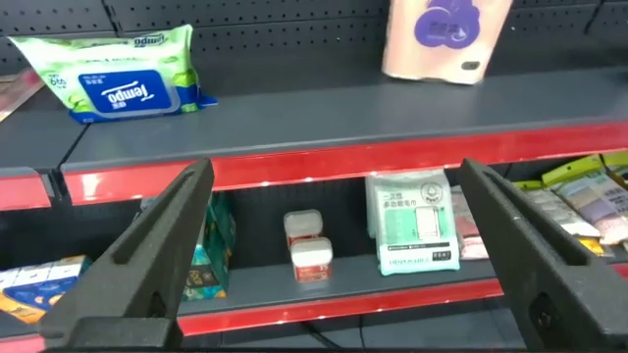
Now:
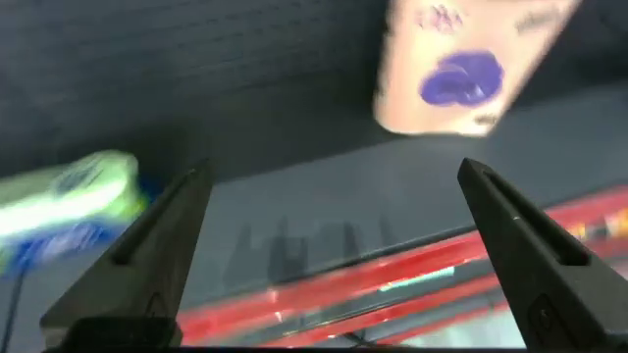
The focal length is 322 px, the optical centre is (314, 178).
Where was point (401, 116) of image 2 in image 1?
[400, 59]
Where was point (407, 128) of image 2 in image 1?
[406, 73]
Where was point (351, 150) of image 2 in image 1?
[358, 85]
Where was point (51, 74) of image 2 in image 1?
[140, 11]
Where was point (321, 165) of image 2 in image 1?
[331, 90]
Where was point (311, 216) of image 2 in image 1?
[317, 114]
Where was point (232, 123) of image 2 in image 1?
[265, 65]
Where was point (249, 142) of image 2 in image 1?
[276, 75]
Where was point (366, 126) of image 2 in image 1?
[373, 74]
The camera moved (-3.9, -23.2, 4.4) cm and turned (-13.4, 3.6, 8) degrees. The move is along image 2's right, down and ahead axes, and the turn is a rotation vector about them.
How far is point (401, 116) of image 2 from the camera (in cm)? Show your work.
In image 1: (400, 59)
Lens distortion: small
Without the rotation = (400, 59) rotated by (13.4, -3.6, -8) degrees = (363, -45)
Parallax in y = -45 - 116 = -161 px
Pixels from centre = -45 - 178 = -223 px
Depth = (focal length · move down - pixels from centre · move ahead) / parallax = (322 · (-23.2) - (-223) · 4.4) / (-161) = (-7470.4 - (-981.2)) / (-161) = -6489.2 / (-161) = 40.3 cm
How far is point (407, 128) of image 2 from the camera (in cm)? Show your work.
In image 1: (406, 73)
Lens distortion: small
Without the rotation = (406, 73) rotated by (13.4, -3.6, -8) degrees = (371, -29)
Parallax in y = -29 - 128 = -157 px
Pixels from centre = -29 - 178 = -207 px
Depth = (focal length · move down - pixels from centre · move ahead) / parallax = (322 · (-23.2) - (-207) · 4.4) / (-157) = (-7470.4 - (-910.8)) / (-157) = -6559.6 / (-157) = 41.8 cm
